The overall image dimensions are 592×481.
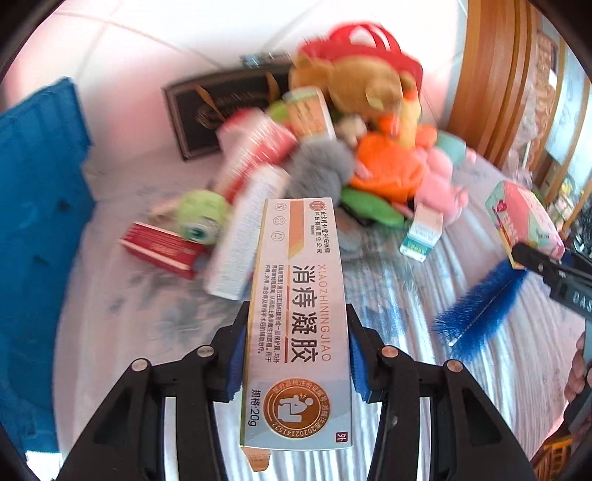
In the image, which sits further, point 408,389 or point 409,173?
point 409,173

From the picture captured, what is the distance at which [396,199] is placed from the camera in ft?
0.896

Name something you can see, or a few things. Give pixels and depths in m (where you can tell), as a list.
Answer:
- blue bin [37, 222]
- red box [163, 250]: 0.250 m
- long ointment carton [298, 315]: 0.097 m
- tabletop [148, 326]: 0.208 m

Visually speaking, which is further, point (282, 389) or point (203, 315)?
point (203, 315)

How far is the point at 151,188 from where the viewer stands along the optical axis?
1.233 feet

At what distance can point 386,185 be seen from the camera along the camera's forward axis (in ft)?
0.864

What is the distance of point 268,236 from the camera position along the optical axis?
0.430 feet

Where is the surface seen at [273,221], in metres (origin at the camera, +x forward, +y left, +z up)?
(0.139, 0.013, 0.017)

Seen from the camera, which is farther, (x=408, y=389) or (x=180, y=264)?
(x=180, y=264)

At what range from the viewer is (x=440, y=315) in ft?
0.688

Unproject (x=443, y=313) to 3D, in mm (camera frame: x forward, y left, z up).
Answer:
(211, -168, -72)

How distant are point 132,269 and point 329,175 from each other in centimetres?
28.3

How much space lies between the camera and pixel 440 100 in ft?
1.894

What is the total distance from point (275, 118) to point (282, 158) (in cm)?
16.4

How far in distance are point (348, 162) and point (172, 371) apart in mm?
259

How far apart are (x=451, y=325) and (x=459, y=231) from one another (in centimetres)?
17.1

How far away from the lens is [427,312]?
21.4cm

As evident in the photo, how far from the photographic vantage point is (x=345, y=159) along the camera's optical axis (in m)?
0.244
